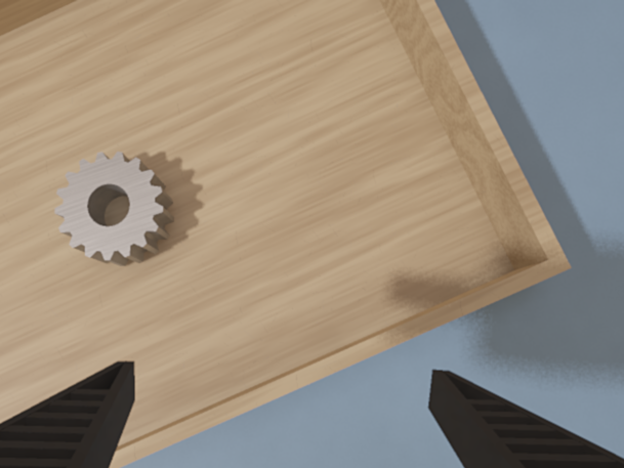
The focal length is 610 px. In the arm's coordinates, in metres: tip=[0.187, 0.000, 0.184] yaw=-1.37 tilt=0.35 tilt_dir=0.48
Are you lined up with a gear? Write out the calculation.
Gear: pixel (95, 200)
Going straight down, the gripper lands at: (292, 363)
Gap right in the image ≈ -0.081 m
Gap up in the image ≈ 0.063 m
Image right, in the arm's axes = (cos(yaw), sin(yaw)) = (cos(-1.37), sin(-1.37)) = (0.199, -0.980)
Image up, in the arm's axes = (-sin(yaw), cos(yaw)) = (0.980, 0.199)
Move = gap right × image right + gap up × image up = -0.081 × (0.199, -0.980) + 0.063 × (0.980, 0.199) = (0.046, 0.092) m
New position = tip + move = (0.187, 0.000) + (0.046, 0.092) = (0.233, 0.092) m
Length of the move = √(0.046² + 0.092²) = 0.103 m
Lined up (within 0.02 m)? 0.103 ≥ 0.02, so no
